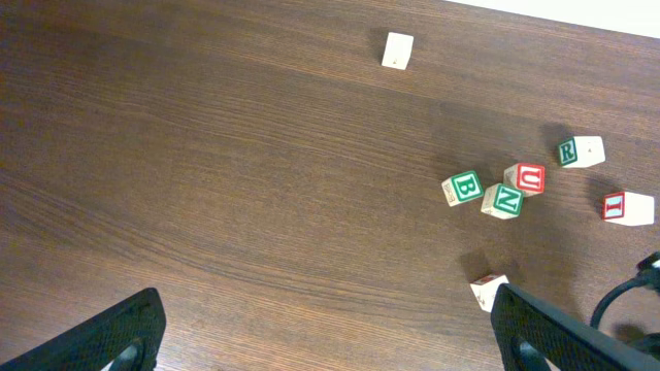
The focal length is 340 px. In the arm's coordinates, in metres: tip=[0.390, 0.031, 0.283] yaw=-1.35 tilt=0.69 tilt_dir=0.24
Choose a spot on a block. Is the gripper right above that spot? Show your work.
Block: pixel (629, 207)
Going straight down, the gripper lands at: (332, 276)
Error right in the image ≈ 0.324 m
Error up in the image ≈ 0.077 m
Image right, in the arm's axes = (cos(yaw), sin(yaw)) = (cos(-1.35), sin(-1.35)) = (0.219, -0.976)
Image up, in the arm's axes = (-sin(yaw), cos(yaw)) = (0.976, 0.219)
Move = error right * image right + error up * image up = 0.324 * (0.219, -0.976) + 0.077 * (0.976, 0.219) = (0.146, -0.299) m
New position = tip + move = (0.390, 0.031) + (0.146, -0.299) = (0.536, -0.268) m
Length of the move = sqrt(0.146^2 + (-0.299)^2) = 0.333 m
Lined up (within 0.02 m)? 0.333 >= 0.02, so no
